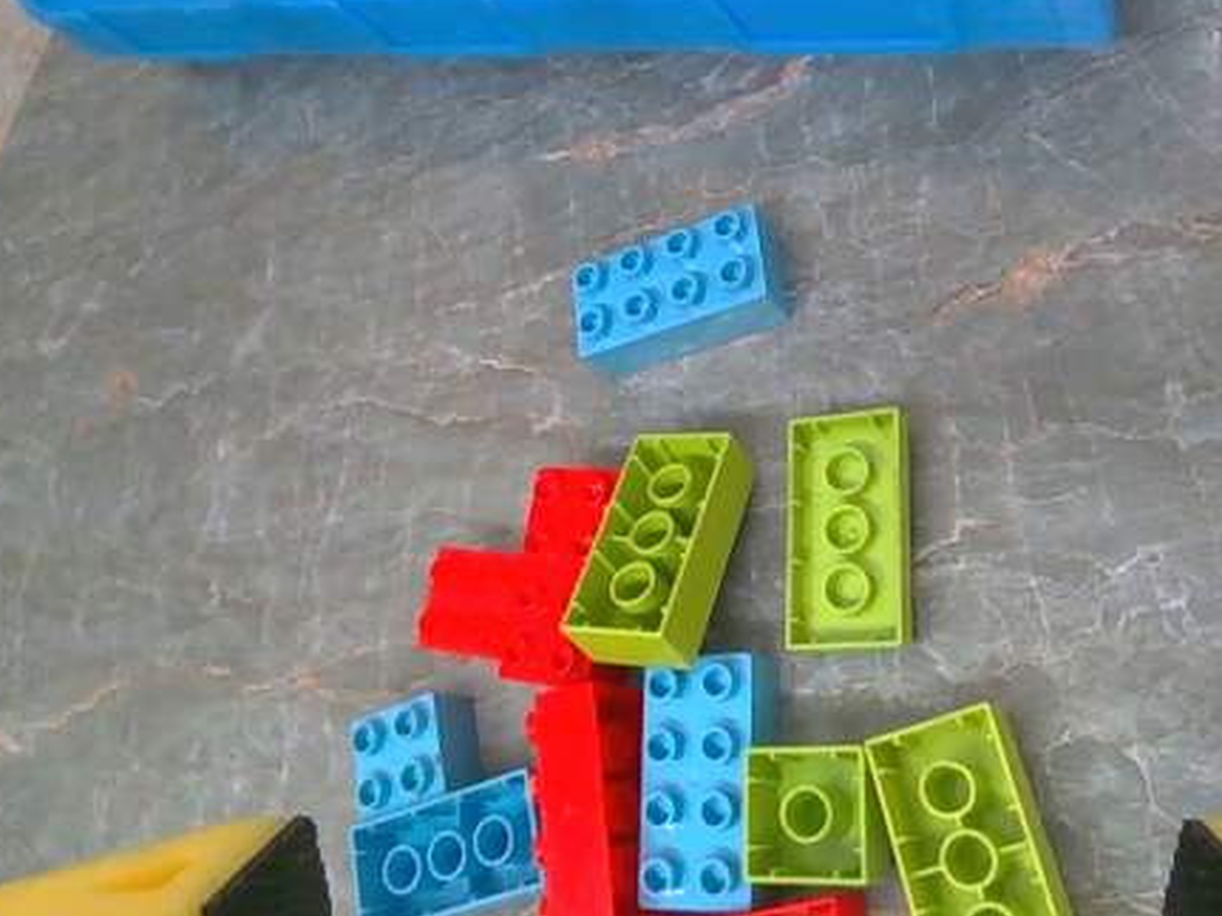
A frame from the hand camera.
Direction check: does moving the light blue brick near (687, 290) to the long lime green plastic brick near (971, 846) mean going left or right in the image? right
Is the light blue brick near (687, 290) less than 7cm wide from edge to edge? yes
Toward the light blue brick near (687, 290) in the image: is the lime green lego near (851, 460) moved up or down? up
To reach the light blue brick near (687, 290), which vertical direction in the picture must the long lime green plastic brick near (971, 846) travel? up
